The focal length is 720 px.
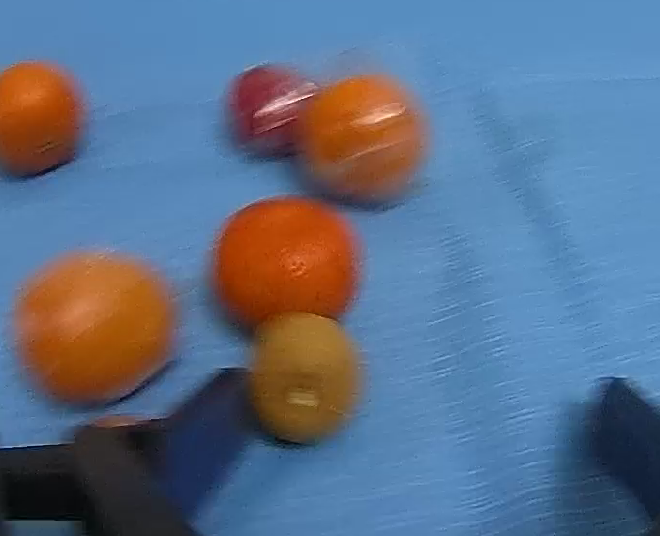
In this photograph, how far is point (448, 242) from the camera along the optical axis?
0.668ft

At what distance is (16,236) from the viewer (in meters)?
0.213

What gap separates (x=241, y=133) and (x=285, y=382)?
0.366 feet

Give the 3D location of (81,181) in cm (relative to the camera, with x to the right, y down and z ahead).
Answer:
(-8.3, -2.8, 23.1)

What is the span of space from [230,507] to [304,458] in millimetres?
20

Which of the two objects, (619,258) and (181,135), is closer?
(619,258)

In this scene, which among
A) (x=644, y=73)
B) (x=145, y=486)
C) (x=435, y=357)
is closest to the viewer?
(x=145, y=486)

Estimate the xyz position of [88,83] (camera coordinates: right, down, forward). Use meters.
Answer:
(-0.100, -0.073, 0.277)

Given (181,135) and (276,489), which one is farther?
(181,135)

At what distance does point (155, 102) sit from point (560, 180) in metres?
0.150

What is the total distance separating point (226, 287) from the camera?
6.80 inches

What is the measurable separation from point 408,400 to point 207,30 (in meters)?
0.207

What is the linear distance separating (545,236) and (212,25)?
0.605 feet

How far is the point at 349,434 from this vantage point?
158 mm

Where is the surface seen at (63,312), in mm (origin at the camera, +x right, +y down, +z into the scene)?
(-61, 11, 158)

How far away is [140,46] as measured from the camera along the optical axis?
297 millimetres

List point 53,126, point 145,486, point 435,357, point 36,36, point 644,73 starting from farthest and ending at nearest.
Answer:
point 36,36 > point 644,73 > point 53,126 > point 435,357 > point 145,486

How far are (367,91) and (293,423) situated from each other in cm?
10.6

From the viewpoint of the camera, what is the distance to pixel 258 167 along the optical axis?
234 mm

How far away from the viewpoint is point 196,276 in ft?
0.651

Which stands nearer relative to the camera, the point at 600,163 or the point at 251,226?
the point at 251,226

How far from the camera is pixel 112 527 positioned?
73mm

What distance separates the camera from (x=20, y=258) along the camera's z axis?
0.205 metres
